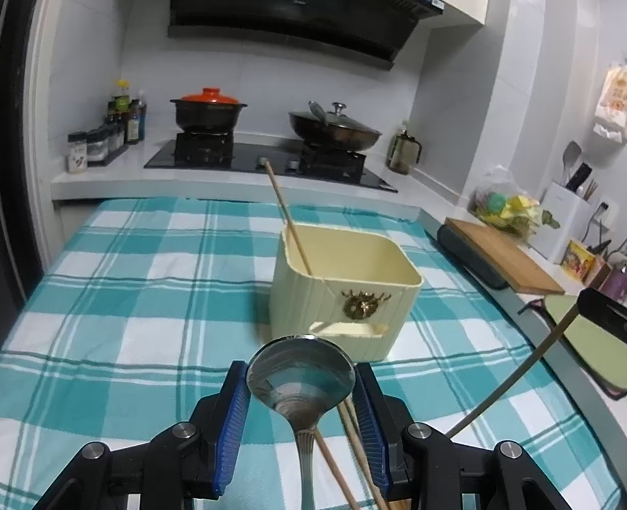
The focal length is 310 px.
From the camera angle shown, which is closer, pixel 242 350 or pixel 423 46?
pixel 242 350

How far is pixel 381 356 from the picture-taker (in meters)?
0.38

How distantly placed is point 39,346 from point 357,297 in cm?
38.9

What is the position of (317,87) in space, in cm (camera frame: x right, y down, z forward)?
(2.2, -69.0, 115.8)

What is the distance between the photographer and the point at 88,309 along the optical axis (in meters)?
0.34

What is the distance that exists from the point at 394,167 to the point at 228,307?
1095mm

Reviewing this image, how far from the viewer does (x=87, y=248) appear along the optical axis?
0.46 metres

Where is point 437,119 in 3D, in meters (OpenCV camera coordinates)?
(0.497, -0.555, 1.117)

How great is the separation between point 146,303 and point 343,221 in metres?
0.51

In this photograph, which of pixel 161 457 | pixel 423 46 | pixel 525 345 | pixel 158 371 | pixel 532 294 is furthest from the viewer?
pixel 423 46

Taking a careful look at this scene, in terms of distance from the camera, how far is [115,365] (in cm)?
28.4

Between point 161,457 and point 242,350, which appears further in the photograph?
point 242,350

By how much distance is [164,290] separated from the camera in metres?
0.41

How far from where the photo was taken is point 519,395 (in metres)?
0.37

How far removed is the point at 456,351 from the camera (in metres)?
0.43

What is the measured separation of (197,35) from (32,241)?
0.92 metres

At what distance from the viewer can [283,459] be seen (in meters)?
0.24

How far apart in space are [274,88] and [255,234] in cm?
80.7

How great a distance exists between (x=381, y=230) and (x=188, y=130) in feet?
2.12

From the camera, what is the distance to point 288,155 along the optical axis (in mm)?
1076

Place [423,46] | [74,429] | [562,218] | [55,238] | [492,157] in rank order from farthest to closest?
1. [423,46]
2. [492,157]
3. [562,218]
4. [55,238]
5. [74,429]

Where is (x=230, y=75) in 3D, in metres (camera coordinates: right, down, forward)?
(-0.308, -0.710, 1.054)
